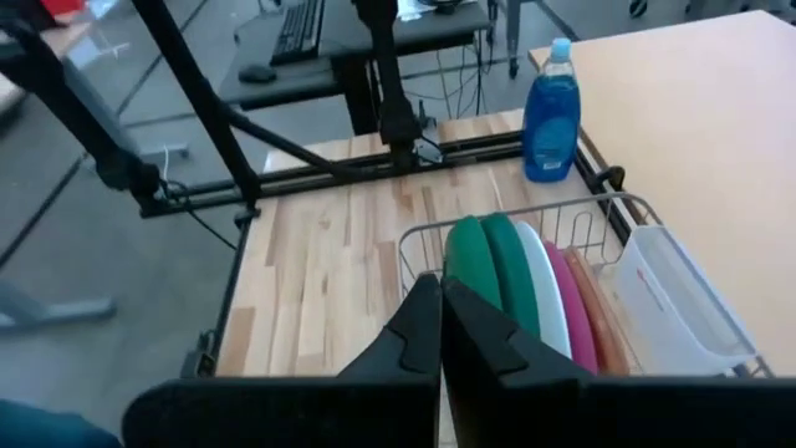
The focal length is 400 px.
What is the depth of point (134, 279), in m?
1.98
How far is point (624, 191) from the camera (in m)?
0.79
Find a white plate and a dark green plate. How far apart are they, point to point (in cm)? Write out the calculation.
White plate: at (542, 275), depth: about 42.3 cm
Dark green plate: at (513, 271), depth: about 42.2 cm
Difference across the image: about 3.2 cm
Depth difference = 42.3 - 42.2 = 0.1 cm
Total distance = sqrt(difference across the image^2 + depth difference^2) = sqrt(3.2^2 + 0.1^2) = 3.2 cm
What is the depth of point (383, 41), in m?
0.70
